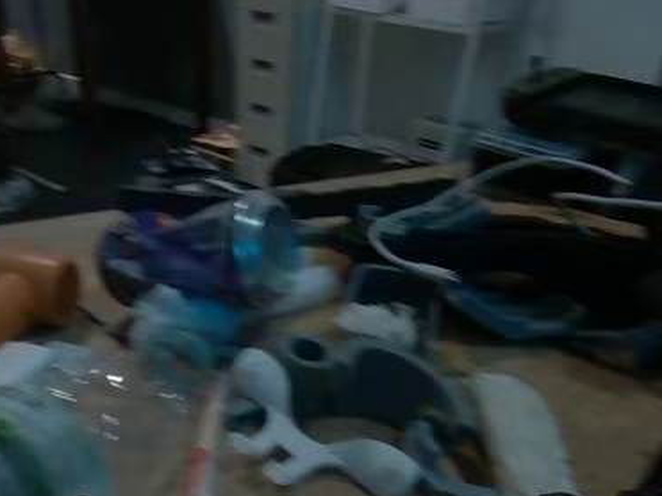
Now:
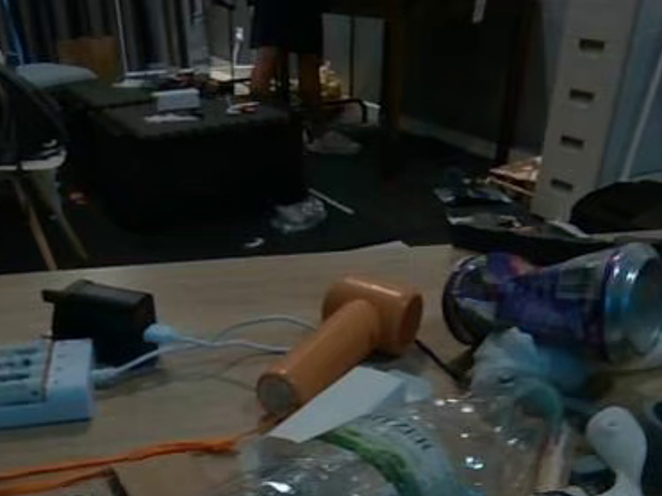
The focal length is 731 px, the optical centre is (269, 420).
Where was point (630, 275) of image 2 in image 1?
[254, 222]
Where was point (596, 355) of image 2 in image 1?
[239, 302]
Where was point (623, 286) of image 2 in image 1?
[249, 232]
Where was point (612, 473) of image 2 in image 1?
[264, 411]
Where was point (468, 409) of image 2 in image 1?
[124, 371]
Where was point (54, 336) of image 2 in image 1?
out of view
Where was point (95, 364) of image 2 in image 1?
out of view
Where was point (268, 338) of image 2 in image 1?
out of view
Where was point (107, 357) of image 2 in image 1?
out of view
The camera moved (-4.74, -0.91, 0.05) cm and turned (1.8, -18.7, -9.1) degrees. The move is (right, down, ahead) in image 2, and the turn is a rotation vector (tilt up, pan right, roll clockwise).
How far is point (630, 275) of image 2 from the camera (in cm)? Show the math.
Match in image 1: (254, 222)
Lens distortion: small
Corrected for the turn = (254, 222) rotated by (-1.8, 18.7, 9.1) degrees = (530, 256)
Shift in x = 530 - 630 = -100 px
Pixels from centre = 530 - 269 = 261 px
Depth = (focal length * move right - pixels from centre * move ahead) / shift = (731 * (-4.74) - 261 * 0.05) / (-100) = (-3464.94 - 13.05) / (-100) = -3477.99 / (-100) = 34.8 cm
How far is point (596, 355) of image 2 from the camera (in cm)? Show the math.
Match in image 1: (239, 302)
Lens distortion: small
Corrected for the turn = (239, 302) rotated by (-1.8, 18.7, 9.1) degrees = (500, 337)
Shift in x = 500 - 596 = -96 px
Pixels from centre = 500 - 269 = 231 px
Depth = (focal length * move right - pixels from centre * move ahead) / shift = (731 * (-4.74) - 231 * 0.05) / (-96) = (-3464.94 - 11.55) / (-96) = -3476.49 / (-96) = 36.2 cm
